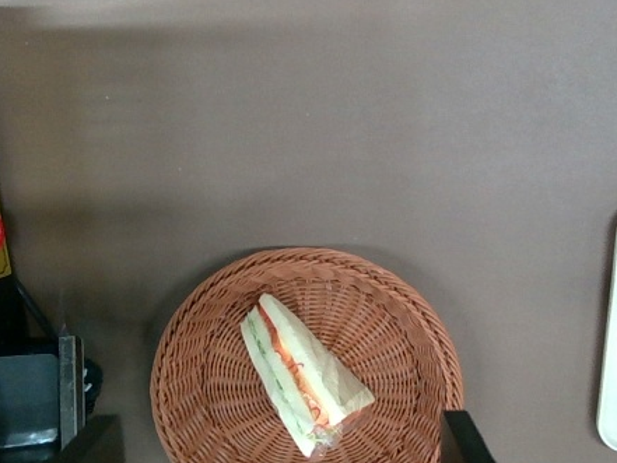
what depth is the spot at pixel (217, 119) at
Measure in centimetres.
52.8 cm or so.
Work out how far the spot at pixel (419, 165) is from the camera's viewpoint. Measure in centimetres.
Close to 51.7 cm.
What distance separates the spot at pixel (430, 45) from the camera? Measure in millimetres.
The depth is 498 mm.
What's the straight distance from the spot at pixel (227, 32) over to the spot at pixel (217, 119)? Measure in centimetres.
They're about 8.0 cm apart.
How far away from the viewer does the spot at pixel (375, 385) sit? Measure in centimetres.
Close to 53.9 cm.
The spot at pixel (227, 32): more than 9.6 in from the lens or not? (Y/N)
Y
